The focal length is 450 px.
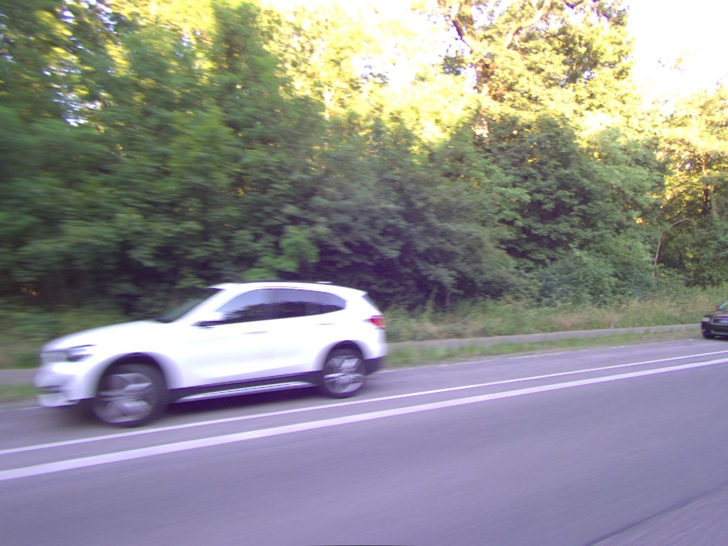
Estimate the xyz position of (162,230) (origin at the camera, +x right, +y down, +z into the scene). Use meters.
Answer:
(-4.73, -0.96, 10.49)

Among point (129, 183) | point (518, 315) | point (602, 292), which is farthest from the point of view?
point (602, 292)

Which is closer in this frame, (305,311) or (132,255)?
(305,311)

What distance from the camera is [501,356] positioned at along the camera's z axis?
9.84 m

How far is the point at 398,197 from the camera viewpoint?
1451cm

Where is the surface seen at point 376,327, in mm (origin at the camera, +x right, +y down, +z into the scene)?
(189, 789, 6715)

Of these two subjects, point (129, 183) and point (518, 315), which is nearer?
point (129, 183)

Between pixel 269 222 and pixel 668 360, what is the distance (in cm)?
1032

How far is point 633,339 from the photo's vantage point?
43.2ft

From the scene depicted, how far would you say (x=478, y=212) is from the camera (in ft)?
60.5

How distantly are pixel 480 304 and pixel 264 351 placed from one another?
12.7 meters

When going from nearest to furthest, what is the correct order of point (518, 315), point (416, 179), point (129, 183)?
point (129, 183) < point (416, 179) < point (518, 315)

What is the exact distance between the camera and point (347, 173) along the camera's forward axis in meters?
13.2

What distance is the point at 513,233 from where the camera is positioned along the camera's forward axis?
2194cm

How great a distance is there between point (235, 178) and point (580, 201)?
53.2 feet

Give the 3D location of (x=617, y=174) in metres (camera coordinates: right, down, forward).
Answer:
(12.31, -4.63, 21.81)

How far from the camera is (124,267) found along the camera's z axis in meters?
12.1

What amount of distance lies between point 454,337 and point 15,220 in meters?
10.7

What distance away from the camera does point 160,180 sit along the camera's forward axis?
1186cm

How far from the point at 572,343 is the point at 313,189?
8622 mm

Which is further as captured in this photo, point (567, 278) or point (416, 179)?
point (567, 278)

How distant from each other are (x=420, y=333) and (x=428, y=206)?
450 centimetres

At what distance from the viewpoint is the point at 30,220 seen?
1029 cm
